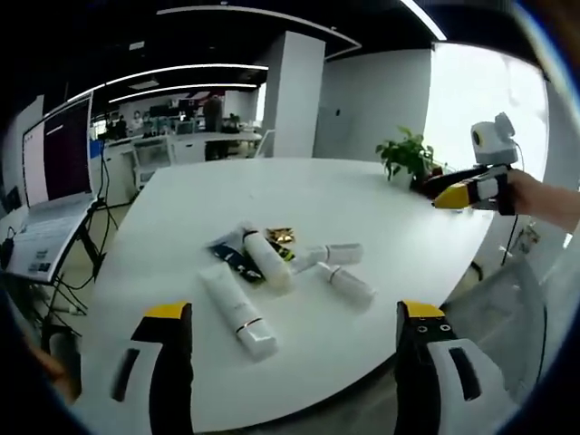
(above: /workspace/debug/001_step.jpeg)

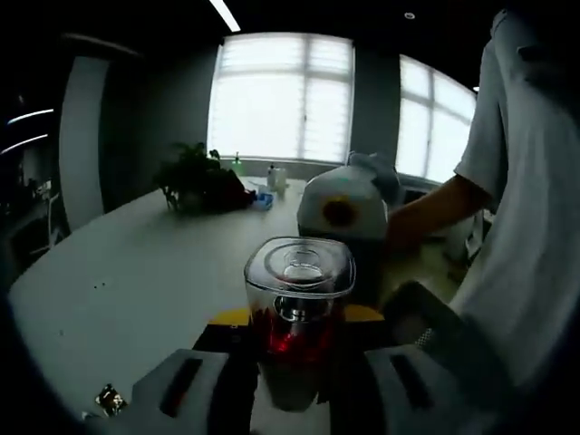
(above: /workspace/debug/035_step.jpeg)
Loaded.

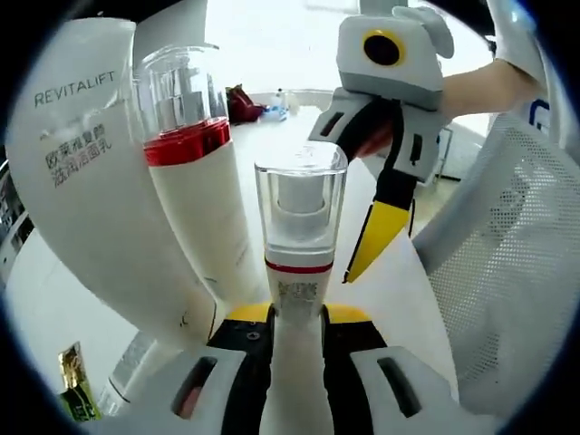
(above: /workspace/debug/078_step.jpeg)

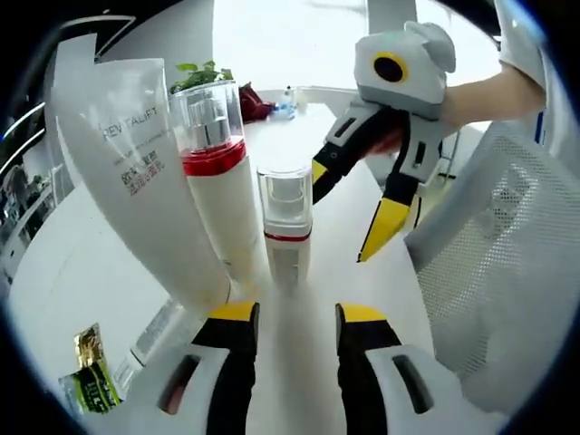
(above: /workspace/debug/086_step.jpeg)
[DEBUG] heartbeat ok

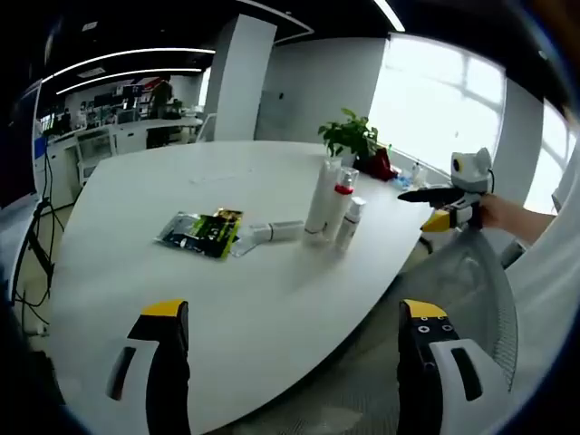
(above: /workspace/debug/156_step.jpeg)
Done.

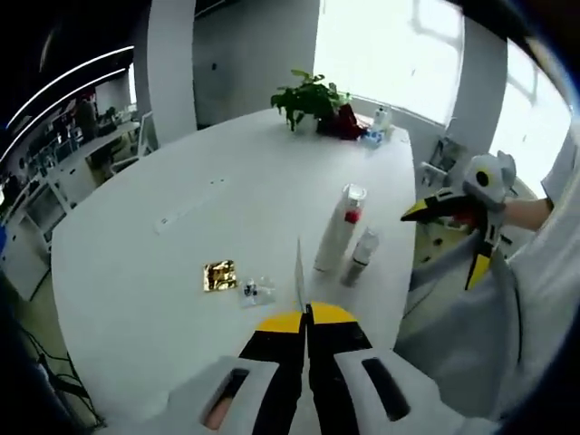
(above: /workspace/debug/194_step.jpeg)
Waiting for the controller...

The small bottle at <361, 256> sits 28.3 cm from the camera.
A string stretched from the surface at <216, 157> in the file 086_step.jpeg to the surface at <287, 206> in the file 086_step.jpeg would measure 4.7 cm.
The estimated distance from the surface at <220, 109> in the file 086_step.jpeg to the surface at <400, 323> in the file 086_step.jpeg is 21.6 cm.
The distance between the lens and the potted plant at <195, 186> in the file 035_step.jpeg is 79.1 cm.
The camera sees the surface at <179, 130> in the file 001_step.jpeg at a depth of 325.2 cm.
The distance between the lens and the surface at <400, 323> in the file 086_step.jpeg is 13.7 cm.
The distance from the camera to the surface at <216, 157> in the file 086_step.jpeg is 9.3 cm.
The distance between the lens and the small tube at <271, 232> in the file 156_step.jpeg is 38.6 cm.
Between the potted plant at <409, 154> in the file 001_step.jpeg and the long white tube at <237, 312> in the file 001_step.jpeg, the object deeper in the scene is the potted plant.
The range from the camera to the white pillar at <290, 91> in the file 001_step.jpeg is 249.1 cm.
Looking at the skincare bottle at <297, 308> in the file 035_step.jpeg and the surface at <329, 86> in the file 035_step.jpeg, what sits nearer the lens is the skincare bottle at <297, 308> in the file 035_step.jpeg.
